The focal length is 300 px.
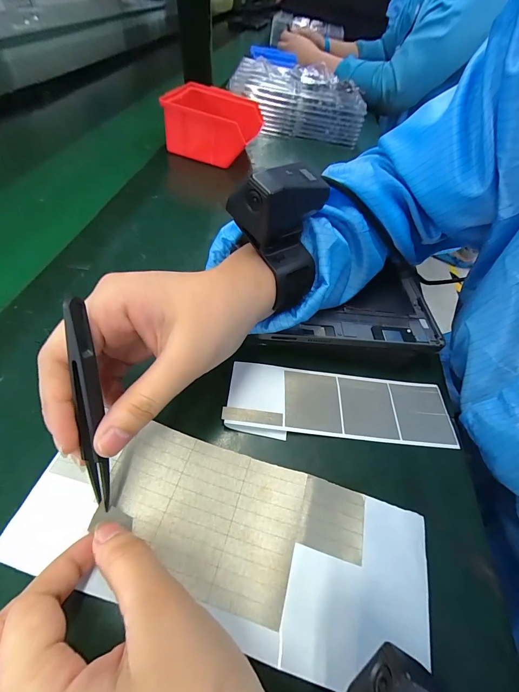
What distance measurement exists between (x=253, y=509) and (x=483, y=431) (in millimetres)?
181

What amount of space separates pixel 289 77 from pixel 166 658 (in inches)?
31.74

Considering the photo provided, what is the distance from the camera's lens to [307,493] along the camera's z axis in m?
0.192

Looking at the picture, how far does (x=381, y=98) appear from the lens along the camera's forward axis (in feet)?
2.537

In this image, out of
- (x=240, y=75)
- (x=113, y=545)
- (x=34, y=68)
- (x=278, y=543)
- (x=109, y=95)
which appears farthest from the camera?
(x=34, y=68)

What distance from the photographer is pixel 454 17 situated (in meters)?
0.681

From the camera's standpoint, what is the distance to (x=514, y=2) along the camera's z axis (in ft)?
0.587

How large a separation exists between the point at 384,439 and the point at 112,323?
8.07 inches

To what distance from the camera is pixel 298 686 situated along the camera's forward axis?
0.140 m

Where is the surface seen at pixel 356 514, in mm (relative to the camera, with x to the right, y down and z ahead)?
(62, 107, 191)

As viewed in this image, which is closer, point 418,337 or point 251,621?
point 251,621

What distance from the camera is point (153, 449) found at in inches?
7.87

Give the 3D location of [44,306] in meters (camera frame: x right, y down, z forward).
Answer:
(-0.188, -0.035, 0.262)

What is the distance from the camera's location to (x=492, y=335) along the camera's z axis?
8.63 inches

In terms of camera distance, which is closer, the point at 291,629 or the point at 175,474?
the point at 291,629

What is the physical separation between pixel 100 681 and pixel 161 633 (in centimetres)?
2.1

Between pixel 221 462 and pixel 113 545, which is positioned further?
pixel 221 462

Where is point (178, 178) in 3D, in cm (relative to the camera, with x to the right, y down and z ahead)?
(-11.9, -24.8, 44.4)

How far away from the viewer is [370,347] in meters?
0.255

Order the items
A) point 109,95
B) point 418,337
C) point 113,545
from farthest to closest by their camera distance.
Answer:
point 109,95
point 418,337
point 113,545

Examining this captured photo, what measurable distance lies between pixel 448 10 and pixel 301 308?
3.128 feet

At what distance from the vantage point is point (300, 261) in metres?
0.208

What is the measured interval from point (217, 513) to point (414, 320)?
232 mm
